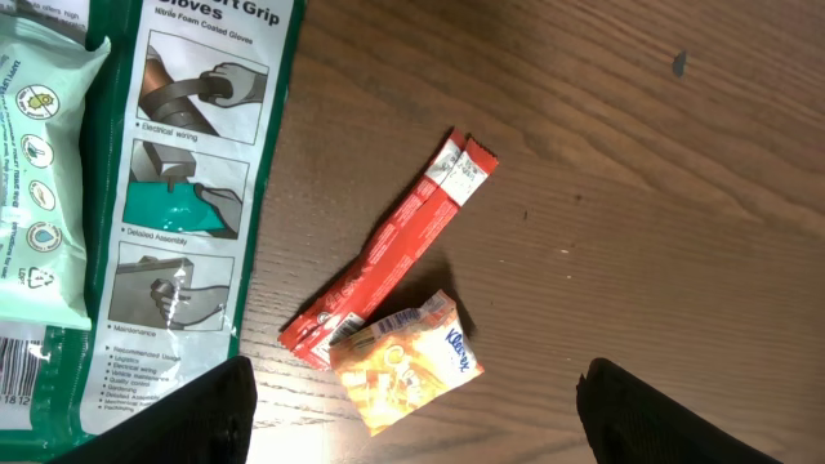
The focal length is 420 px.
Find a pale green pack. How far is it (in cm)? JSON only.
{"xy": [49, 68], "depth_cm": 15.5}
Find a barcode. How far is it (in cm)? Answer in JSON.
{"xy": [18, 360], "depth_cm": 19.0}
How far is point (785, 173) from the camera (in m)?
0.307
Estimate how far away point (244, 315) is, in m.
0.225
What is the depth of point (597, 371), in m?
0.089
